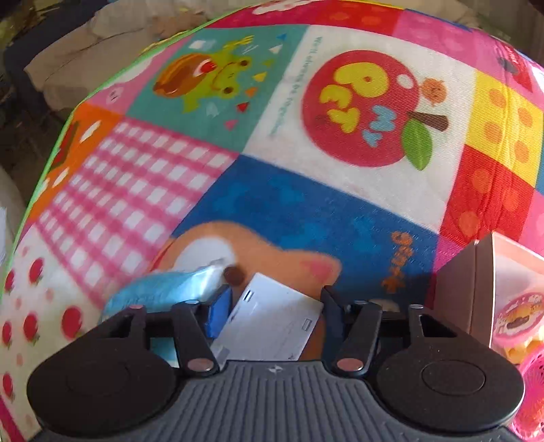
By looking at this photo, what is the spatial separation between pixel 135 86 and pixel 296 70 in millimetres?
236

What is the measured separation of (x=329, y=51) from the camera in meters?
0.22

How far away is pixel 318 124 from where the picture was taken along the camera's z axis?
22.6 cm

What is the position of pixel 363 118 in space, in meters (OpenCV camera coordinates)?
(0.083, -0.104, 0.213)

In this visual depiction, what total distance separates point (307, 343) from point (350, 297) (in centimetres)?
4.3

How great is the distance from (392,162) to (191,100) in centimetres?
23.6

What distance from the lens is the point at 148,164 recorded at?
239mm

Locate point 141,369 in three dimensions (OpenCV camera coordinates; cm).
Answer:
(-3.4, 3.5, 5.0)

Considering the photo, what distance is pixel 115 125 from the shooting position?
27.6 centimetres

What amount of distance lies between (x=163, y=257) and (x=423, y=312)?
0.18 m

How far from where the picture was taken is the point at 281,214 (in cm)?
20.1

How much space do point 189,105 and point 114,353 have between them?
288 millimetres

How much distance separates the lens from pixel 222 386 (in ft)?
0.16

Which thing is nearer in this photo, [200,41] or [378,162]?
[378,162]

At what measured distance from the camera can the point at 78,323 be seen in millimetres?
151

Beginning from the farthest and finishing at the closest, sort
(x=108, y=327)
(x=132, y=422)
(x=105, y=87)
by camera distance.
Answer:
(x=105, y=87)
(x=108, y=327)
(x=132, y=422)

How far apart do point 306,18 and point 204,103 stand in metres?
0.17

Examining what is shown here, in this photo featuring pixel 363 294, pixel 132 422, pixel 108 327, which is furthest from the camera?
pixel 363 294

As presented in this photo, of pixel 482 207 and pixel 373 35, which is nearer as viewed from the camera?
pixel 482 207

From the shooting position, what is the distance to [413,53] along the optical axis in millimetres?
189

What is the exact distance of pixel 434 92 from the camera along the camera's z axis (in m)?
0.18

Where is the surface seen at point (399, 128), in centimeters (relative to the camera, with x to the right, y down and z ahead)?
(11.5, -9.4, 20.1)
